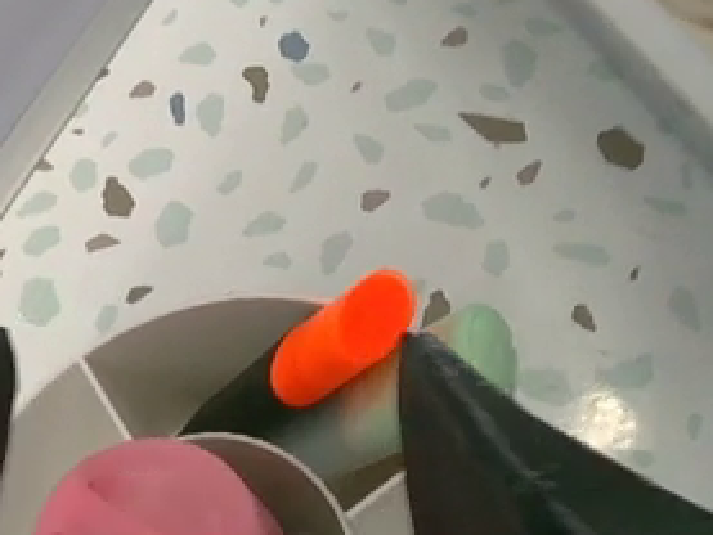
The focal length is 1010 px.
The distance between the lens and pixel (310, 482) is 20.5 centimetres.
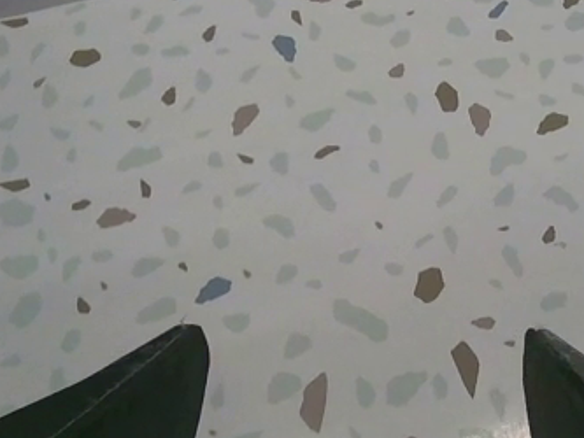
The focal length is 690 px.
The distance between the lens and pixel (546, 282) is 32.6 centimetres.
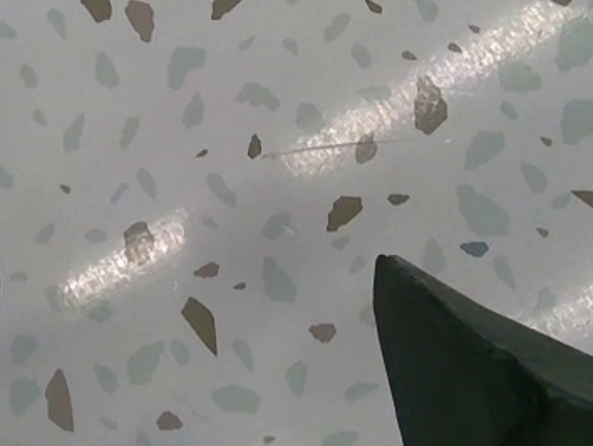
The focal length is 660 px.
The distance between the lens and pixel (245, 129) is 28.7 centimetres.
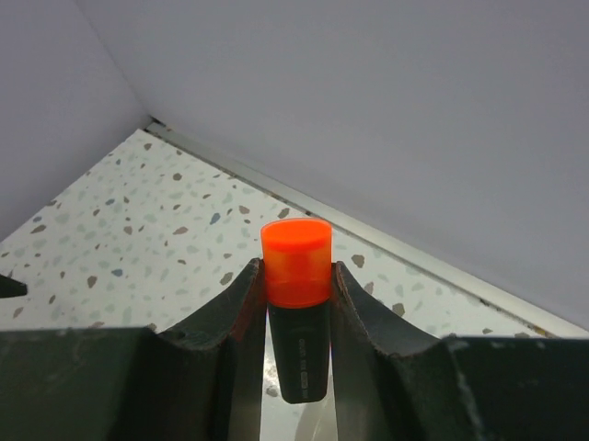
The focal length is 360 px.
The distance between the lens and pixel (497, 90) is 25.2 centimetres.
